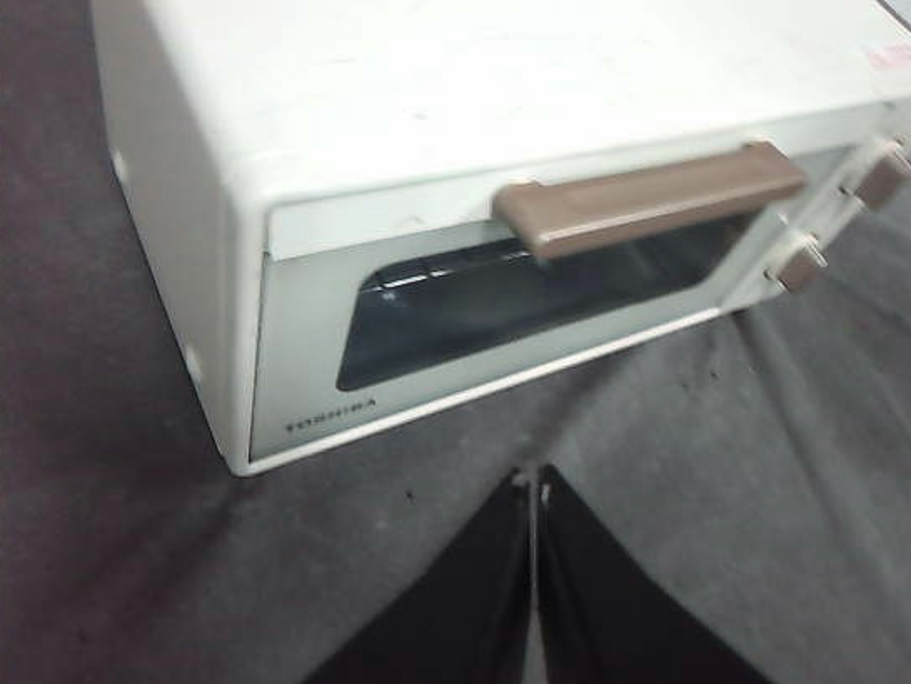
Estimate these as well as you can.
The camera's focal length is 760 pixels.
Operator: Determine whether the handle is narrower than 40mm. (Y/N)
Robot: Y
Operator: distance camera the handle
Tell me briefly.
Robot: It's 246mm away.
